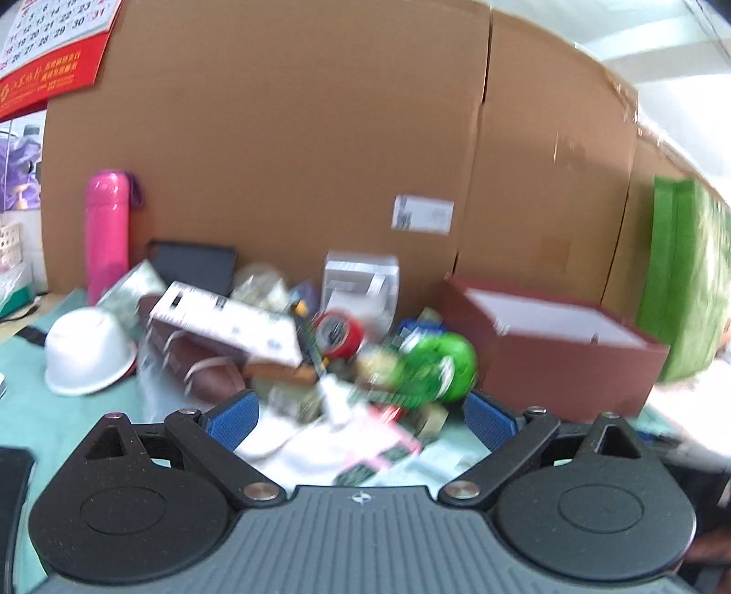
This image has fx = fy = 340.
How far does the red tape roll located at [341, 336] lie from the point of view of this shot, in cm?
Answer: 32.0 centimetres
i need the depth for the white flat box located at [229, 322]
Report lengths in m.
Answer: 0.276 metres
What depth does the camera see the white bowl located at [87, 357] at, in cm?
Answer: 24.2 centimetres
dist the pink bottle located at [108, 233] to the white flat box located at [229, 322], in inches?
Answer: 9.8 inches
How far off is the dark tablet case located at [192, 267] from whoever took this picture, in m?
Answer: 0.401 metres
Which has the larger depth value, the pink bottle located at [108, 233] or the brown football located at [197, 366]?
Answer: The pink bottle
